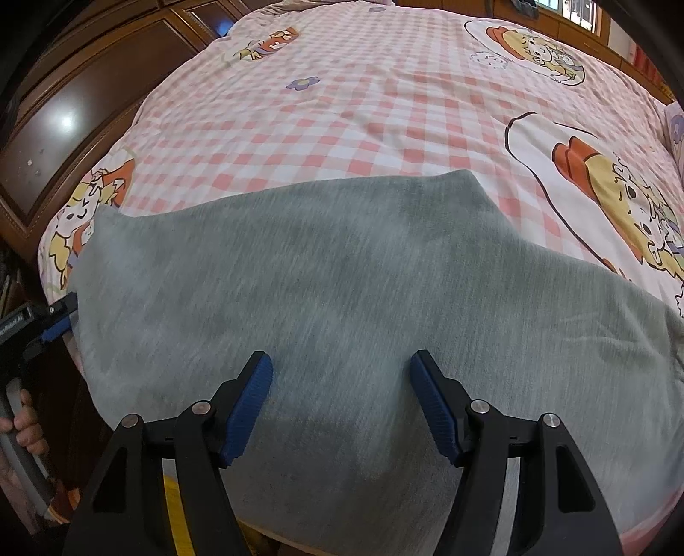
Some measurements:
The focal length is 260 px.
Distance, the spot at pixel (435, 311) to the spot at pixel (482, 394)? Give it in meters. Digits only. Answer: 0.046
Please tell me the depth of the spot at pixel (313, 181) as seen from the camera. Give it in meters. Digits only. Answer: 0.177
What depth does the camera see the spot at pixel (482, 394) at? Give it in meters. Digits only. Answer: 0.101
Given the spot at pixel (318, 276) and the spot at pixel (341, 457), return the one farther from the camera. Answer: spot at pixel (318, 276)
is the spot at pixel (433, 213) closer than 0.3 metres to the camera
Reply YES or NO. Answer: YES
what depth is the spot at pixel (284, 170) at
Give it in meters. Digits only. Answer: 0.188
